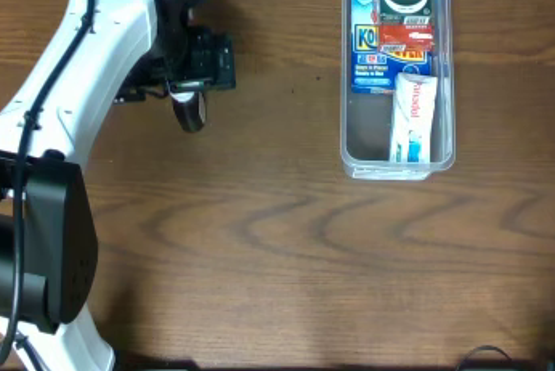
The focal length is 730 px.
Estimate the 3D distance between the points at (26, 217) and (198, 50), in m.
0.349
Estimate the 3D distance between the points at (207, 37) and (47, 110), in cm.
30.7
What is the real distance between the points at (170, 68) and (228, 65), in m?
0.073
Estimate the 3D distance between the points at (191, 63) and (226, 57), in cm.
4.2
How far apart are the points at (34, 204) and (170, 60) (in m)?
0.297
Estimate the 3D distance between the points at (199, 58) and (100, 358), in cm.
30.9
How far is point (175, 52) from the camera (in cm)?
71.8
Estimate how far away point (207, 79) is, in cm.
75.9
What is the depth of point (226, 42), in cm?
80.1
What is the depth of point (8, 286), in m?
0.477
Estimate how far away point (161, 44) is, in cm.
68.6
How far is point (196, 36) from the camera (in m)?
0.777
